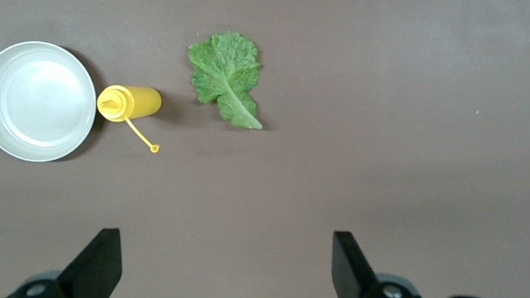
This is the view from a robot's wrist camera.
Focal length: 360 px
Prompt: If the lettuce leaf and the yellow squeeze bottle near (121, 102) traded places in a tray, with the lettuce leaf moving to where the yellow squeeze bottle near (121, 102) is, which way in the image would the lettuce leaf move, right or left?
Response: Left

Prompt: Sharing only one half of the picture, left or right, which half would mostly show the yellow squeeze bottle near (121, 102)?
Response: Left

